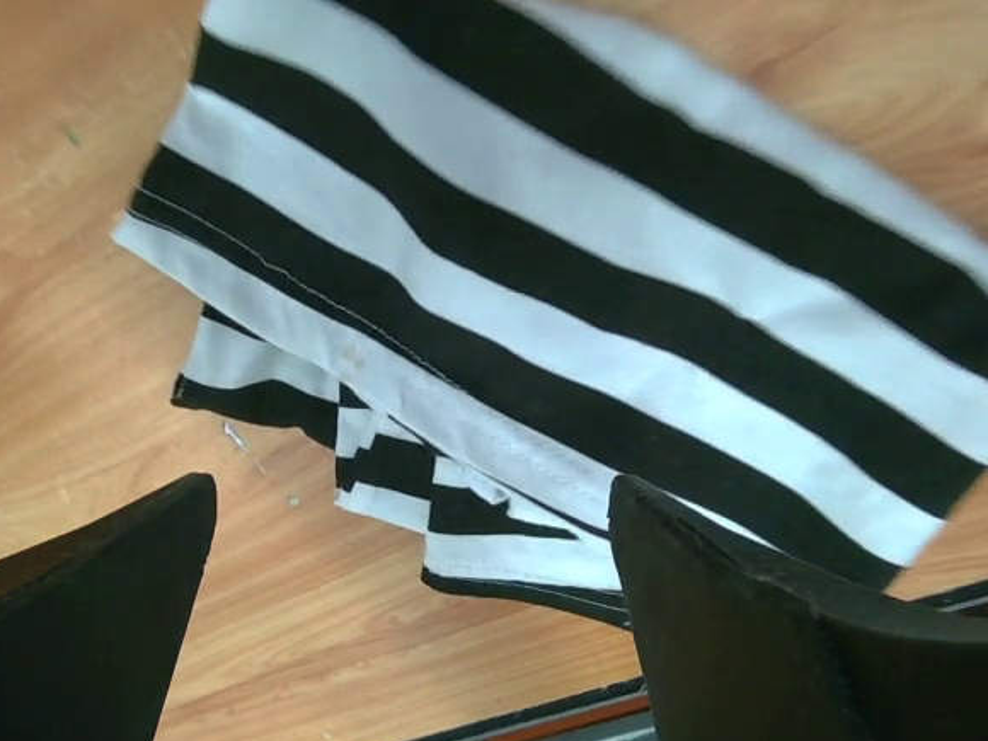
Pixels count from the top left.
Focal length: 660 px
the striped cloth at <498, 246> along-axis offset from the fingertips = 7.1 cm
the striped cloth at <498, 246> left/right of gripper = right
